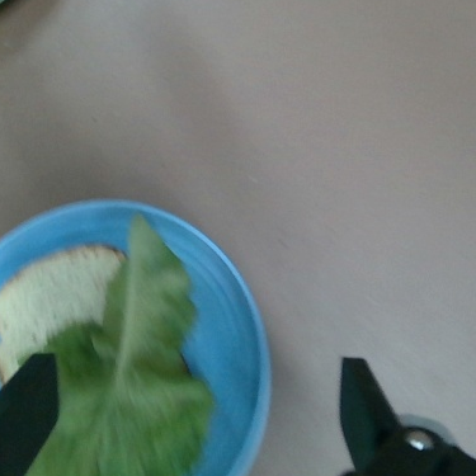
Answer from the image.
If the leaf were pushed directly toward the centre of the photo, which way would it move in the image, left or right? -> right
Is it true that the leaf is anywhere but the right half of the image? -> yes
